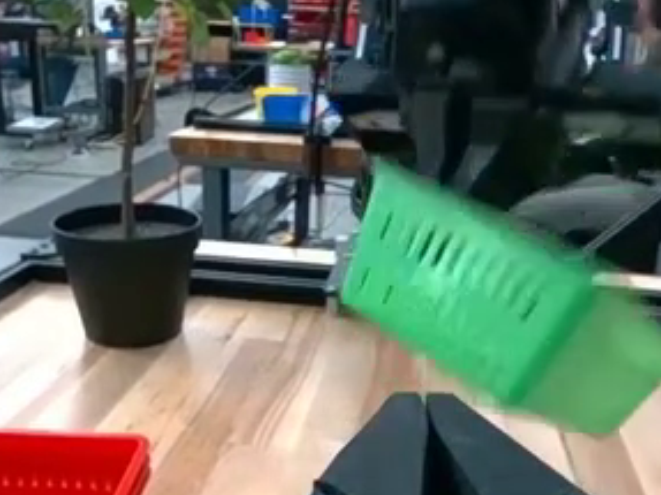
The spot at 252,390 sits 58 cm from the camera.
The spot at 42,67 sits 515 cm from the camera.
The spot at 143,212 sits 69 cm from the camera.
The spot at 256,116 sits 207 cm from the camera.
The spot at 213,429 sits 52 cm from the camera.
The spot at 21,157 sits 475 cm from the camera.
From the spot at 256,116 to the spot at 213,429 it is 163 cm.
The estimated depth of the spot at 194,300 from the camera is 76 cm.
